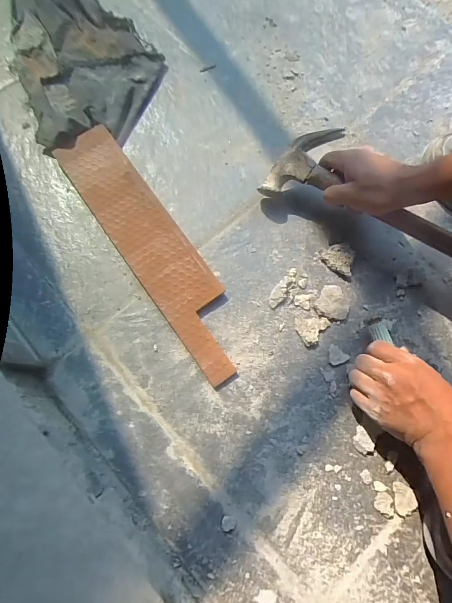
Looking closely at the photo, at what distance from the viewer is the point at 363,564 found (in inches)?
15.22

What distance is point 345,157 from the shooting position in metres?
0.431

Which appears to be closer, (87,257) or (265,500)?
(265,500)

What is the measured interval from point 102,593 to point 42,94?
627mm

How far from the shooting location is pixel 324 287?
0.469 m

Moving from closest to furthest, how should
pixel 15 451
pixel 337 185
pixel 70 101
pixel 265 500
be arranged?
pixel 15 451 → pixel 265 500 → pixel 337 185 → pixel 70 101

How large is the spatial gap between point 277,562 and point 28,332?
397mm

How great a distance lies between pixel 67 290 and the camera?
465 millimetres

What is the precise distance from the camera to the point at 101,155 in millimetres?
501

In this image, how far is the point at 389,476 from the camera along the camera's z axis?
40.9 cm

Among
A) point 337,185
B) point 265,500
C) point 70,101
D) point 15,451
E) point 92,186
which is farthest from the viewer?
point 70,101

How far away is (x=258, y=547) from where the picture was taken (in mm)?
386

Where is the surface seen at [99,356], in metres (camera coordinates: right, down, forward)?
(-0.159, 0.069, 0.441)

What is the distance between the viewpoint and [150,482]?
0.400 meters

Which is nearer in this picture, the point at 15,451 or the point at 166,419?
the point at 15,451

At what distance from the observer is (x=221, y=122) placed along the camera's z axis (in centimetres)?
54.6

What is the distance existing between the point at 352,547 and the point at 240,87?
2.161 feet

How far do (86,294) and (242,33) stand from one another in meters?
0.521

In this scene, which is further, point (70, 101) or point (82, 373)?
point (70, 101)

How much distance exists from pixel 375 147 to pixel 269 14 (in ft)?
1.026

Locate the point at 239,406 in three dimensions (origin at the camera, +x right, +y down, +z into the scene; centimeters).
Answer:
(1.7, 12.8, 42.6)

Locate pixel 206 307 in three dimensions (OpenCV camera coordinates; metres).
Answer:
(-0.026, 0.008, 0.462)

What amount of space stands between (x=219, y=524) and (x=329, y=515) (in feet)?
0.411
